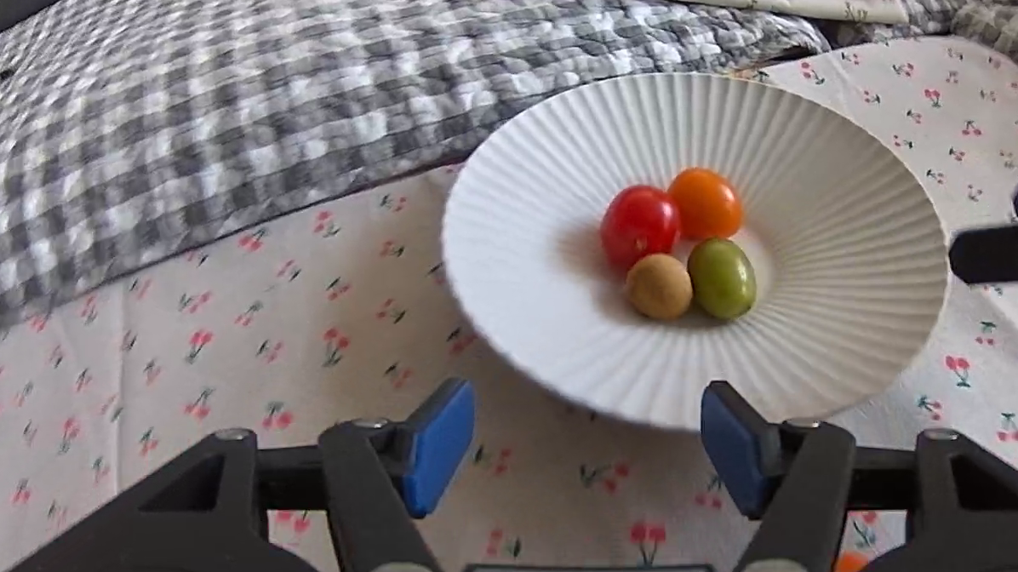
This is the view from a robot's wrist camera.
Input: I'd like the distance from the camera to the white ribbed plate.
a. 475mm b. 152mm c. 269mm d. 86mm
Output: c.
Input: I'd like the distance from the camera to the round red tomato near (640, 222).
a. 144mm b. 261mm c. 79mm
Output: b.
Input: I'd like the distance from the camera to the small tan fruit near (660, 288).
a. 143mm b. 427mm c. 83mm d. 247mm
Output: d.
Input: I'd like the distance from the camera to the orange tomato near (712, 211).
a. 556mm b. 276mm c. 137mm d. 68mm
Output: b.
